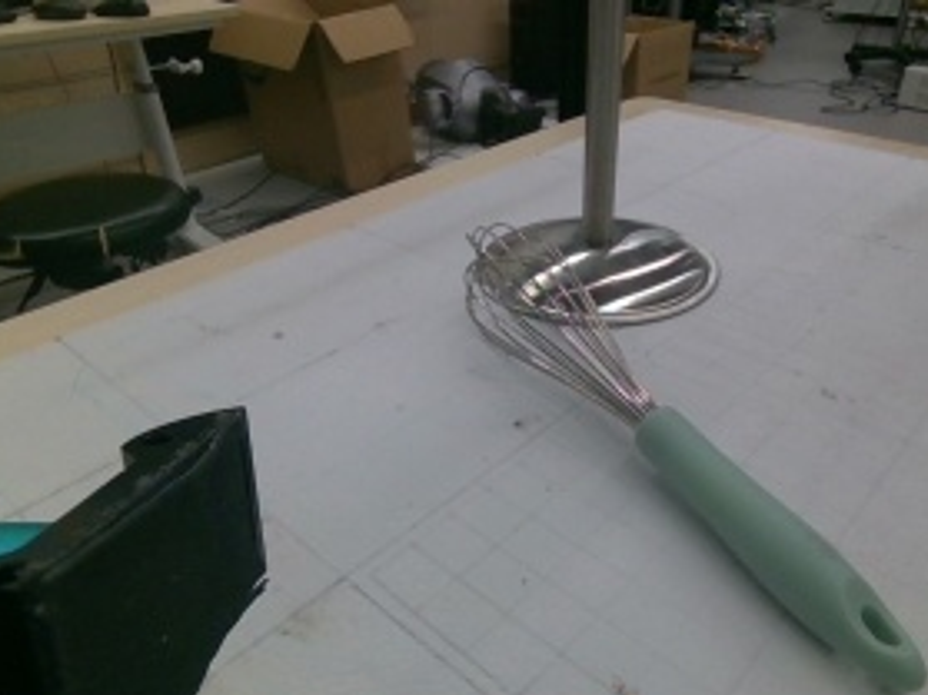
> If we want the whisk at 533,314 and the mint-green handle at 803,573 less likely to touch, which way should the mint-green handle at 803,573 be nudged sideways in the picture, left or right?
Right.
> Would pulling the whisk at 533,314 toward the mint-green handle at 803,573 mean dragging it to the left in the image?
No.
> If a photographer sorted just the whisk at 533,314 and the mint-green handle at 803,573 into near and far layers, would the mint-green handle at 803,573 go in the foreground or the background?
The foreground.
